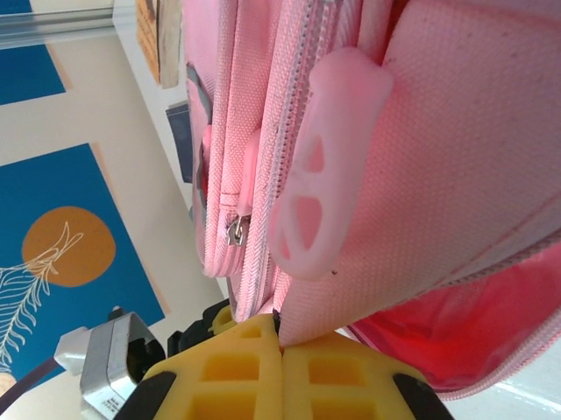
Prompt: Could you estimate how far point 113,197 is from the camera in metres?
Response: 0.721 metres

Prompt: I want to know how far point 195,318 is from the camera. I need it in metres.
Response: 0.801 metres

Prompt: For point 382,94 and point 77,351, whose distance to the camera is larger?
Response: Point 77,351

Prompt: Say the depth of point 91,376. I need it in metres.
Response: 0.164 metres

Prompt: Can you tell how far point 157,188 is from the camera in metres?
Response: 0.763 metres

